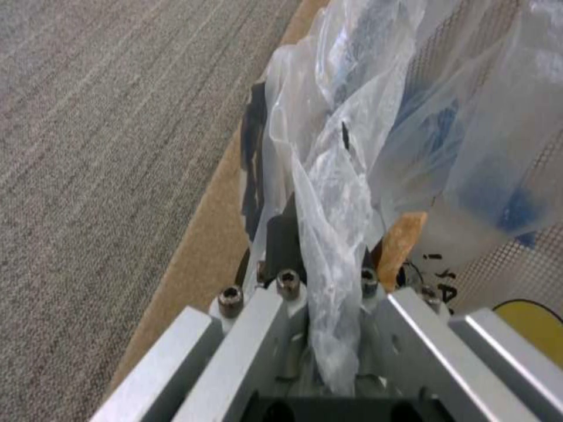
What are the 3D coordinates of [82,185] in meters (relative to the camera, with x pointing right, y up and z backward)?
(-0.297, 0.032, -0.424)

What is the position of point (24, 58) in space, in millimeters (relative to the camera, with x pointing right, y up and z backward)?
(-460, 210, -507)

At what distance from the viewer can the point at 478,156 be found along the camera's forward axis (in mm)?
183

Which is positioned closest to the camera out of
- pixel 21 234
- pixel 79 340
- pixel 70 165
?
pixel 79 340

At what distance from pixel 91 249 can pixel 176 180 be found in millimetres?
140

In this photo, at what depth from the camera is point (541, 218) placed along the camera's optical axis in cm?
17.6

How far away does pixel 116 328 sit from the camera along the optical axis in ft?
1.15

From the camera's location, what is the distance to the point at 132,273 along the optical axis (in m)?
0.38

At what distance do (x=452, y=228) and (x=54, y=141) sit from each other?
54.8 centimetres

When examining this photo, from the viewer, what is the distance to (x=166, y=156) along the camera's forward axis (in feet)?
1.55

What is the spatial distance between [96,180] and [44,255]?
103 millimetres

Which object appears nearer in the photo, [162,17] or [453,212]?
[453,212]

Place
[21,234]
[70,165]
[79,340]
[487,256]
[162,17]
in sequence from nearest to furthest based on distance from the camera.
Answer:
[487,256] → [79,340] → [21,234] → [70,165] → [162,17]

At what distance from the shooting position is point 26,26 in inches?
21.28

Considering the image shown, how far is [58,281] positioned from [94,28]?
1.369ft

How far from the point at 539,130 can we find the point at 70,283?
0.48 meters

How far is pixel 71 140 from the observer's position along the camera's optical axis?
452 mm

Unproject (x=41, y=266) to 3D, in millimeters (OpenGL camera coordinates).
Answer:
(-310, -51, -365)

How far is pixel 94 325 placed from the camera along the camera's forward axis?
13.71 inches

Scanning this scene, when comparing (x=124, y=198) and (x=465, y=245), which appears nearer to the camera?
(x=465, y=245)

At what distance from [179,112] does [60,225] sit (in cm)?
23.0

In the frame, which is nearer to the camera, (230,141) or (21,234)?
(21,234)

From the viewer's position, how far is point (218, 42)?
623 millimetres
